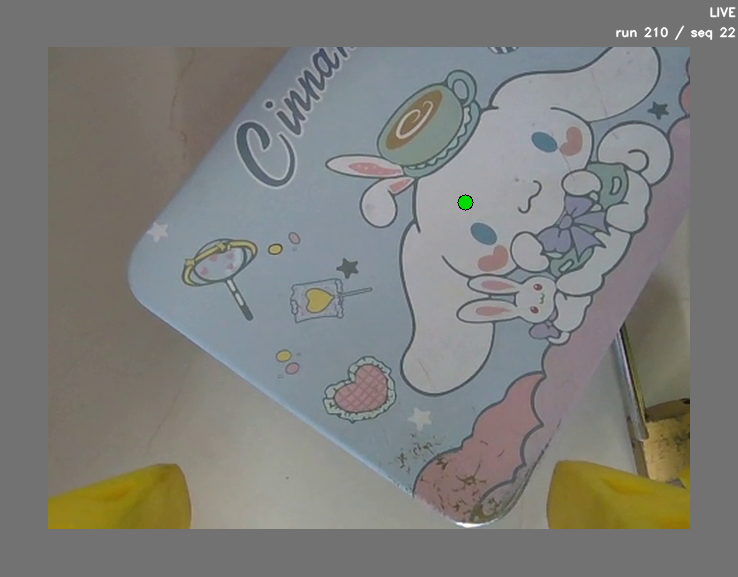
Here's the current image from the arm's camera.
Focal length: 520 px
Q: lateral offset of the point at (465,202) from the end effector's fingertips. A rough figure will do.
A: right 0.03 m
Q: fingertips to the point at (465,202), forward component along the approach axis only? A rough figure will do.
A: 0.08 m
